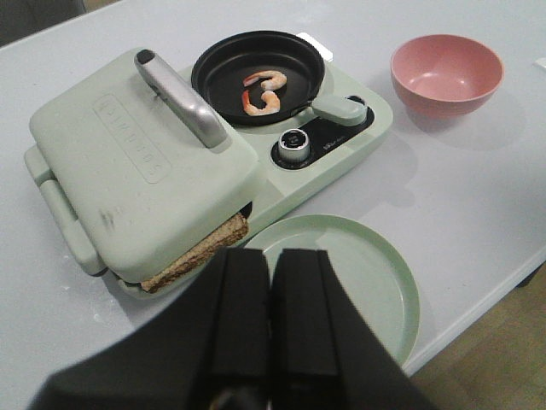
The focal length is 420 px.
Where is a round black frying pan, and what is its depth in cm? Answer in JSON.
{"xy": [243, 55], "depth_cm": 57.4}
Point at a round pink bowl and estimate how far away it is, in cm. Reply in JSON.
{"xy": [444, 74], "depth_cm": 56.9}
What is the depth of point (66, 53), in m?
0.71
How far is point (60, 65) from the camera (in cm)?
69.2
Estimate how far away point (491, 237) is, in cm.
44.6
